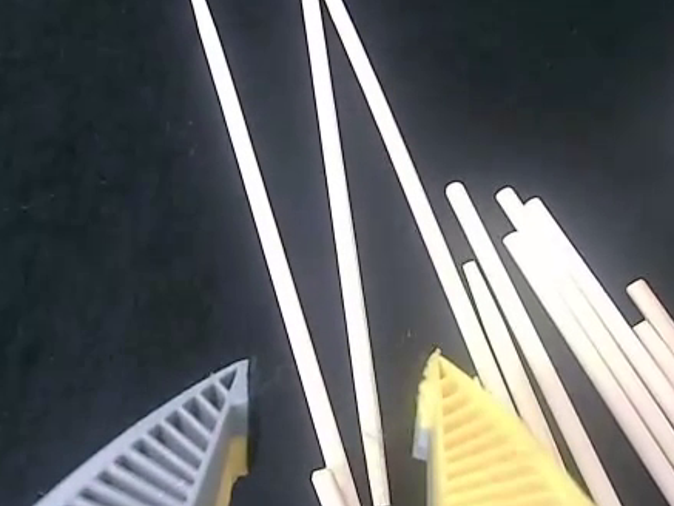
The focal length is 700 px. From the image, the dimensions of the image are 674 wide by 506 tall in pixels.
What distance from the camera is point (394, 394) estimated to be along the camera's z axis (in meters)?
0.199

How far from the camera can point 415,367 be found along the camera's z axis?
0.659 ft

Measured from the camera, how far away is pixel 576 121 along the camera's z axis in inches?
8.97

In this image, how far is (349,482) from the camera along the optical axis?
0.626 feet

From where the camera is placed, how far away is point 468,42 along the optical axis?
242 millimetres

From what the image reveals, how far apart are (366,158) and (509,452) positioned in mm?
139

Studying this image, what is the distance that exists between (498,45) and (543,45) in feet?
0.048

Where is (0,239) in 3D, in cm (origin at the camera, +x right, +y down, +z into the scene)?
(-10.8, -0.4, 22.4)

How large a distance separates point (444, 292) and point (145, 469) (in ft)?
0.419

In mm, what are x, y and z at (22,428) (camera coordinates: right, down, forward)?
(-91, 51, 201)

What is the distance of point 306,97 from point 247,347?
0.289ft

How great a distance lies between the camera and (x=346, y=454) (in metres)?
0.193

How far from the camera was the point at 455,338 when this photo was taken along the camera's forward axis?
203mm

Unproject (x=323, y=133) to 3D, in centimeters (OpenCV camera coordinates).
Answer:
(-0.5, -3.9, 23.1)

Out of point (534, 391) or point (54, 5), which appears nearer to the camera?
point (534, 391)

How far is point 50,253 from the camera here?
0.221m

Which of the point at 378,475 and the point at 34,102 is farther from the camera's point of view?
the point at 34,102

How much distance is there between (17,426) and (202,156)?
10.0 centimetres

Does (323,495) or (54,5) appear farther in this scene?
(54,5)

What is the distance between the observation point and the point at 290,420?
0.649ft

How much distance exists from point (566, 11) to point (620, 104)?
4.0cm
